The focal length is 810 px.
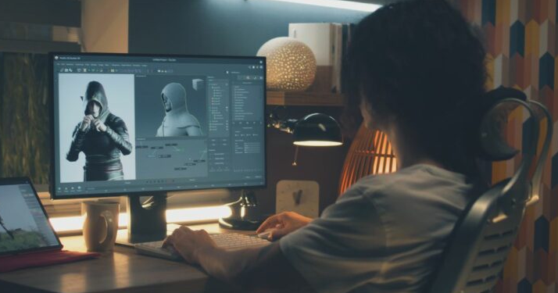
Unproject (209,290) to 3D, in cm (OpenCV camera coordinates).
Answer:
(-14, 29, 163)

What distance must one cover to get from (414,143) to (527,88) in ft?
5.43

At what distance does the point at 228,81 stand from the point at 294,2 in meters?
0.77

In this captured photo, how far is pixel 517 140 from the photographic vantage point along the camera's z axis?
2947mm

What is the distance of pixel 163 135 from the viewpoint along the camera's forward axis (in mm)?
2097

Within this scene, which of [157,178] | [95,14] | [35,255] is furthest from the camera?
[95,14]

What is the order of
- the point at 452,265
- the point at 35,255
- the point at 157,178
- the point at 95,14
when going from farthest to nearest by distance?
1. the point at 95,14
2. the point at 157,178
3. the point at 35,255
4. the point at 452,265

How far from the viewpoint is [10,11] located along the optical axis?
237 centimetres

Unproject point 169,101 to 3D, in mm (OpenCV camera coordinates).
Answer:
(-284, -116, 2097)

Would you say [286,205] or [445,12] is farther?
[286,205]

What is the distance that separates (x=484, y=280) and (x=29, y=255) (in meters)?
1.00

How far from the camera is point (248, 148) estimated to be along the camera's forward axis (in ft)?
7.33

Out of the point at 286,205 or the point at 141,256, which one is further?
the point at 286,205

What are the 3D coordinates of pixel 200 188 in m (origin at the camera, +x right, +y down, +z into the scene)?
(-0.21, 0.11, 2.15)

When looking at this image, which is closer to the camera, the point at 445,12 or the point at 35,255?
the point at 445,12

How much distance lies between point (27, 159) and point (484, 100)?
5.34ft

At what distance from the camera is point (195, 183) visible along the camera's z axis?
84.7 inches

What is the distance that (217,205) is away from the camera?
8.49 feet

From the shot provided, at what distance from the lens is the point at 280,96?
2.46 metres

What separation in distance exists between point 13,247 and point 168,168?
493 mm

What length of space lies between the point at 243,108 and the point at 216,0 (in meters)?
0.58

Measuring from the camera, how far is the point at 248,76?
2.22 metres

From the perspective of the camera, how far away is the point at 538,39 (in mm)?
2887
